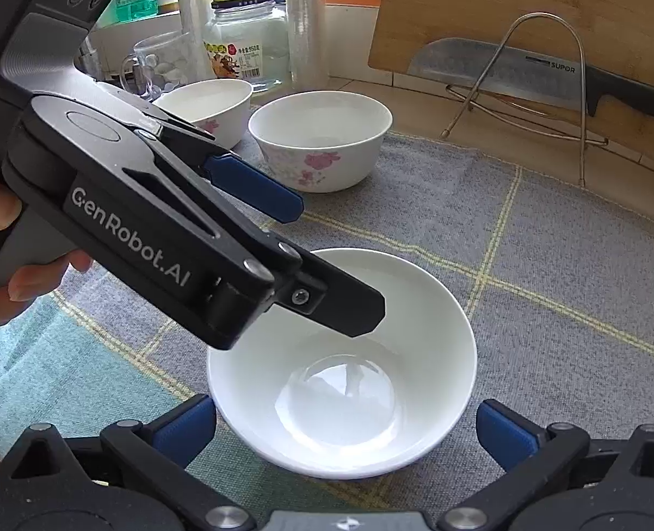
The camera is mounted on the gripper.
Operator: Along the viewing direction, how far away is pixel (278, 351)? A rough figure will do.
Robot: 16 cm.
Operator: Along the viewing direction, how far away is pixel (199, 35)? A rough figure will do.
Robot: 45 cm.
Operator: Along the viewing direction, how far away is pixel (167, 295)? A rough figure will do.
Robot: 7 cm.
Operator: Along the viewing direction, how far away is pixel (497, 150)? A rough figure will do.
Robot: 36 cm.
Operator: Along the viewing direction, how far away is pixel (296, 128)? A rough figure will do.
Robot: 33 cm.
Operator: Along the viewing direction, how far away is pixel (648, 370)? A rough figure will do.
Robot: 18 cm.
